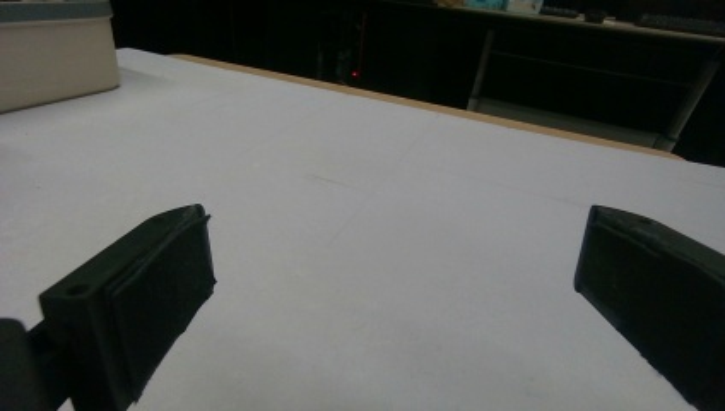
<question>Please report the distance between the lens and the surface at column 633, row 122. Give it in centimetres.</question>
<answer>144.4 centimetres</answer>
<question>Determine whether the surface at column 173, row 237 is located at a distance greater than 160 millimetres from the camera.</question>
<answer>no</answer>
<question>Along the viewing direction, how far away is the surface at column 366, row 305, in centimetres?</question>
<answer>18.9 centimetres</answer>
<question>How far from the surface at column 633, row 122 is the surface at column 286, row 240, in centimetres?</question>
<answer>168.3 centimetres</answer>
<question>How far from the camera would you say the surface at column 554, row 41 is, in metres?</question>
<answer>1.400 metres</answer>
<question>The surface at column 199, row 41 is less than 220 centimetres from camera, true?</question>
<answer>yes</answer>
